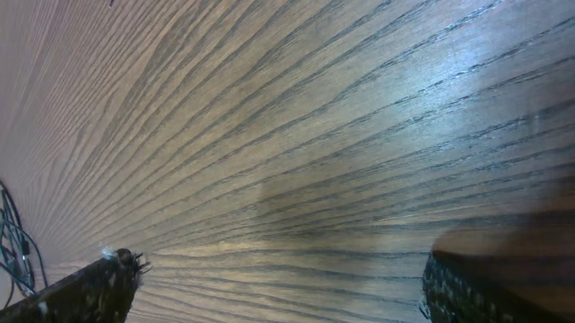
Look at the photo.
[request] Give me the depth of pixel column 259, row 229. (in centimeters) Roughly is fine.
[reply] 14 centimeters
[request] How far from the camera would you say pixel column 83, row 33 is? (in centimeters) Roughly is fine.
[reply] 22 centimeters
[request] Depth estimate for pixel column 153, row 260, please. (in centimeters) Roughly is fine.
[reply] 22 centimeters
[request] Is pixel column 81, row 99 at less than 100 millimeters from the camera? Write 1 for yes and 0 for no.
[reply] 0
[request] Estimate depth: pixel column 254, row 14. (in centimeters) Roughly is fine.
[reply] 12 centimeters
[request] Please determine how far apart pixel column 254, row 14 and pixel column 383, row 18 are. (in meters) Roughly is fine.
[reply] 0.05 meters
